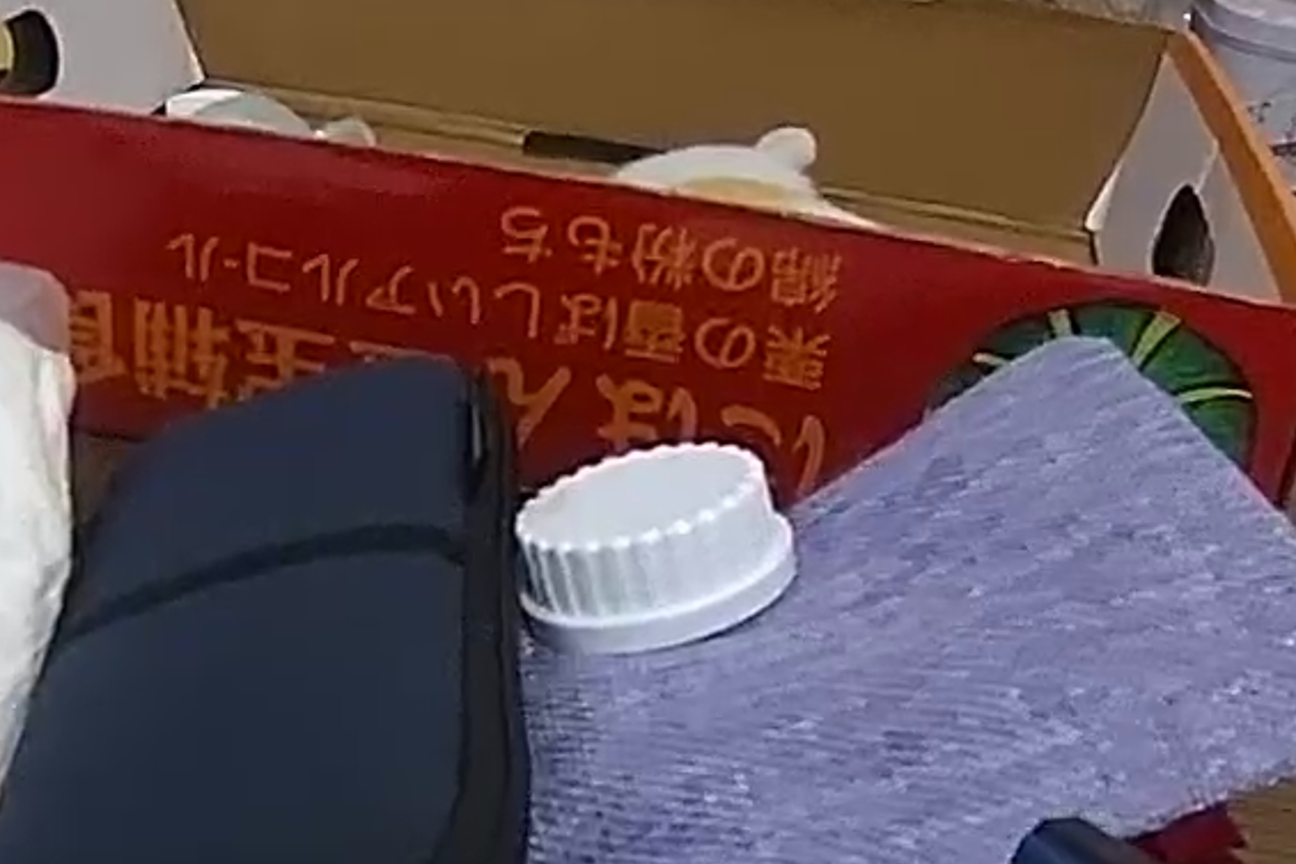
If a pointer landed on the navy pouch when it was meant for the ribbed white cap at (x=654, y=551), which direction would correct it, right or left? Right.
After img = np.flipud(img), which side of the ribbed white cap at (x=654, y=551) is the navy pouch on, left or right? Left.
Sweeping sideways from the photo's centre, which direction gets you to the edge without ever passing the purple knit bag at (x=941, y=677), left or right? Left.
